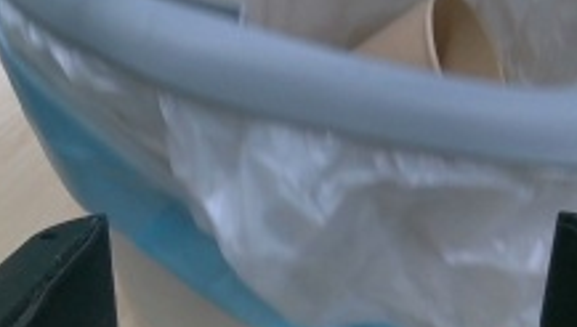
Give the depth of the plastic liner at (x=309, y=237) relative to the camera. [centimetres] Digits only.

12.6

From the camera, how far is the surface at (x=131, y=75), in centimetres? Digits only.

11.5

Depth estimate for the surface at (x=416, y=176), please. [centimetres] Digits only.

11.7

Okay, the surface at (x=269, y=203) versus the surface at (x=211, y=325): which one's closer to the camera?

surface at (x=269, y=203)

